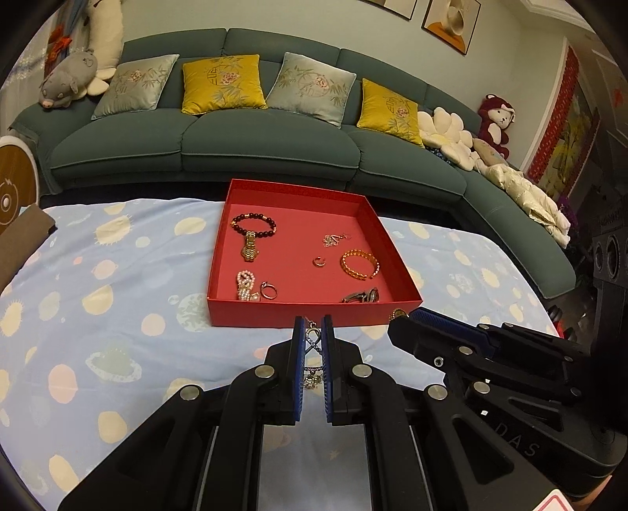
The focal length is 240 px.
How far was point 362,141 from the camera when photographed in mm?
990

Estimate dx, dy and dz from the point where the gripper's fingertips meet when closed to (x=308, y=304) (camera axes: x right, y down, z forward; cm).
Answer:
(-0.6, 0.3, 9.9)

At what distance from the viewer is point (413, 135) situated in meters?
1.188

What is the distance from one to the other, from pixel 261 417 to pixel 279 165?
2.930 ft

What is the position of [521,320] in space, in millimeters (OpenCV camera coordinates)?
(439, 121, 371)

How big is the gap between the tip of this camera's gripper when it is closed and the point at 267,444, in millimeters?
134

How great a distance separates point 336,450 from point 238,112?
116.8cm

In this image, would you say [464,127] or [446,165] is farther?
[464,127]

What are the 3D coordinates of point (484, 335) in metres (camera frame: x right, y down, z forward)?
(0.093, 0.039, 0.106)

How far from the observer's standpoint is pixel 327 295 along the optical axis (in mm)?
309

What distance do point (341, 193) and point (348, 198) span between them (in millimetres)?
19

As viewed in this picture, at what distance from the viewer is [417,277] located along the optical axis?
1.247ft

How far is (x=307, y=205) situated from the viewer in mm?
425

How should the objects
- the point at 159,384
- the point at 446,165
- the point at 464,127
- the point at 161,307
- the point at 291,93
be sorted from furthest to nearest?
the point at 464,127 → the point at 446,165 → the point at 291,93 → the point at 161,307 → the point at 159,384

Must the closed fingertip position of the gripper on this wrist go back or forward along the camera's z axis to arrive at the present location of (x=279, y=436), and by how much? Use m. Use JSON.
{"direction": "forward", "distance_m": 0.045}

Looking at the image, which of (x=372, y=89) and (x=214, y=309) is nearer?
(x=214, y=309)

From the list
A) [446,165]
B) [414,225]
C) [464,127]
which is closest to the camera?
[414,225]

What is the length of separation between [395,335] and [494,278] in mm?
500

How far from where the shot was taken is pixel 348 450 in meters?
0.176

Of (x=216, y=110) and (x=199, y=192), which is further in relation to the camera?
(x=199, y=192)

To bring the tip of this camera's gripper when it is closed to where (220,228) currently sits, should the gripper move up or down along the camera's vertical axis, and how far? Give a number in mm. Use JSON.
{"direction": "up", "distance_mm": 79}

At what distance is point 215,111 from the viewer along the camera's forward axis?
887 mm

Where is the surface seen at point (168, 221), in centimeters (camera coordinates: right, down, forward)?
(-23.1, -6.7, 32.9)

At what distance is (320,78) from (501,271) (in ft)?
3.909

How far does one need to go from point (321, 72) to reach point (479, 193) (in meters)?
1.070

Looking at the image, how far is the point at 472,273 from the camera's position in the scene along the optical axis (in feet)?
1.441

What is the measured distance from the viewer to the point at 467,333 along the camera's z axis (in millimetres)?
112
